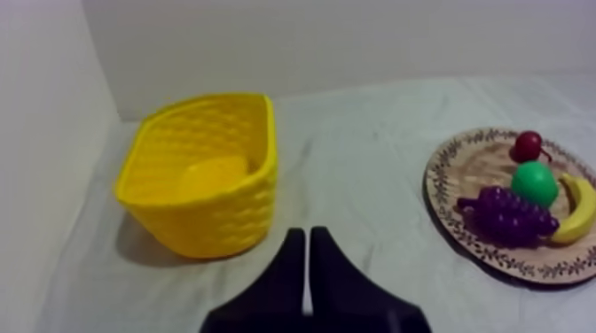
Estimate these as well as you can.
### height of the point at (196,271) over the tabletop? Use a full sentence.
Relative to the tabletop, the height of the point at (196,271) is 0.0 inches.

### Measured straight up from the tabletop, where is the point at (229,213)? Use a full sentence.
The point at (229,213) is 3.2 inches above the tabletop.

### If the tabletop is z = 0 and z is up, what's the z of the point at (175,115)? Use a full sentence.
Relative to the tabletop, the height of the point at (175,115) is 4.0 inches.

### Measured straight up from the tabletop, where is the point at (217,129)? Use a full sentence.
Relative to the tabletop, the height of the point at (217,129) is 2.3 inches.

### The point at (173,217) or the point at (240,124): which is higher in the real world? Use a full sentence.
Of the point at (173,217) and the point at (240,124), the point at (173,217) is higher.

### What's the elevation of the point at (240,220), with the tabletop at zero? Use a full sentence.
The point at (240,220) is 2.5 inches above the tabletop.

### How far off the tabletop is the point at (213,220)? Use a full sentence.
Relative to the tabletop, the height of the point at (213,220) is 3.1 inches.

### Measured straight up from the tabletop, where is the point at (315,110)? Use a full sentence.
The point at (315,110) is 0.0 inches above the tabletop.

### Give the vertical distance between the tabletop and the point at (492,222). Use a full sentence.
Measured up from the tabletop, the point at (492,222) is at 1.3 inches.

